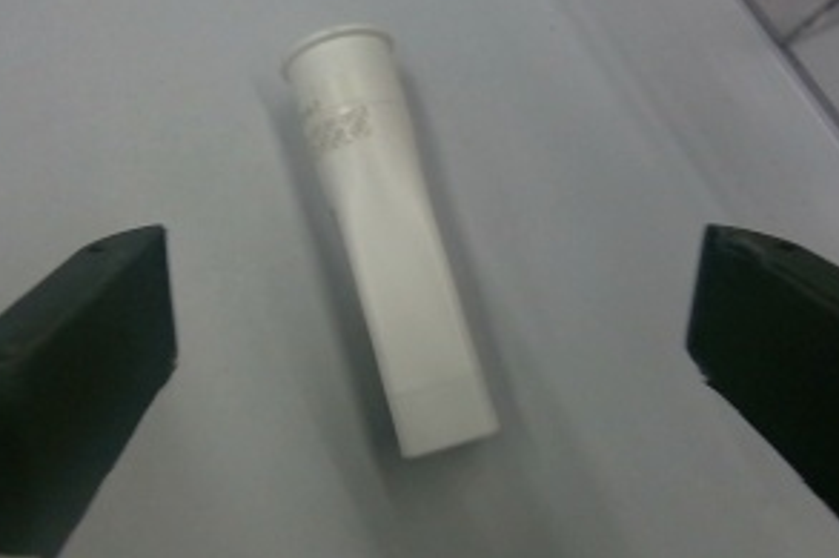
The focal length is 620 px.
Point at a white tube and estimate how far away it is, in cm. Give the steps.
Location: (393, 261)
Edge pixels: (329, 29), (447, 448)
Apparent span = sqrt((447 - 329)^2 + (448 - 29)^2) = 435 px
True span: about 9.3 cm
Depth = focal length * true span / apparent span = 620 * 9.3 / 435 = 13.3 cm
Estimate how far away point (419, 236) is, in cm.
13.3
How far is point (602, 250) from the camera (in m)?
0.147
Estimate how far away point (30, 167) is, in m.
0.155
